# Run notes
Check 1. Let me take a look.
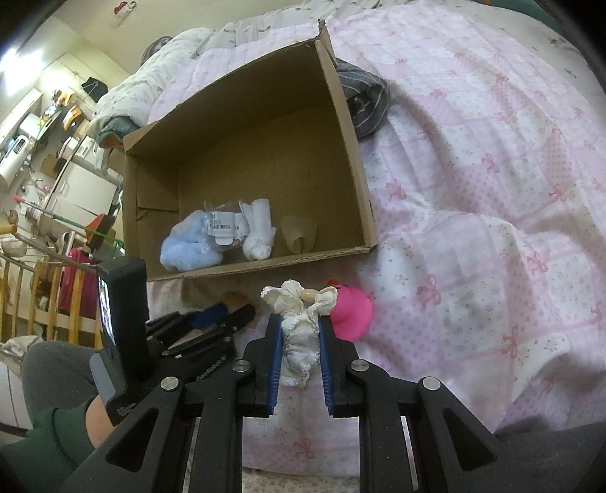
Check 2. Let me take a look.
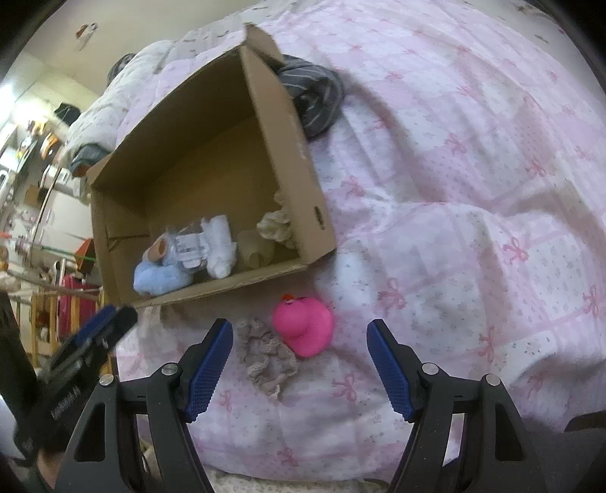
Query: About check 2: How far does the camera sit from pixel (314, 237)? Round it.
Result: 0.15 meters
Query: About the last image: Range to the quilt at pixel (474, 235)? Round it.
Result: 0.14 meters
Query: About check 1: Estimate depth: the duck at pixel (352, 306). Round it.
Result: 0.17 meters
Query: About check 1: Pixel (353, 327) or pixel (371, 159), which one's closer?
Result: pixel (353, 327)
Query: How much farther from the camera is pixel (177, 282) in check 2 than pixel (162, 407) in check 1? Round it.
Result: 0.18 meters
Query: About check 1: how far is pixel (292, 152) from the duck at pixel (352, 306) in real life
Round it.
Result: 0.18 meters
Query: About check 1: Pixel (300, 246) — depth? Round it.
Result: 0.22 meters
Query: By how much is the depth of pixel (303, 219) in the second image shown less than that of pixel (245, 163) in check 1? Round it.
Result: 0.13 meters
